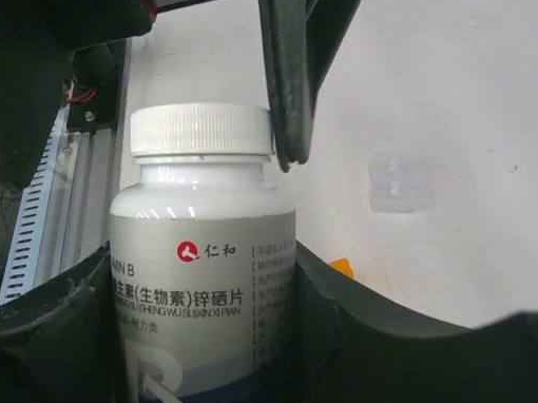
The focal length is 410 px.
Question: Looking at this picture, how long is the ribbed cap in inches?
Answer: It measures roughly 1.4 in.

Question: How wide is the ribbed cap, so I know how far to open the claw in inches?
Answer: 0.5 in

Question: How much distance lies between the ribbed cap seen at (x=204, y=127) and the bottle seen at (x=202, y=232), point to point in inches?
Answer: Straight line: 1.0 in.

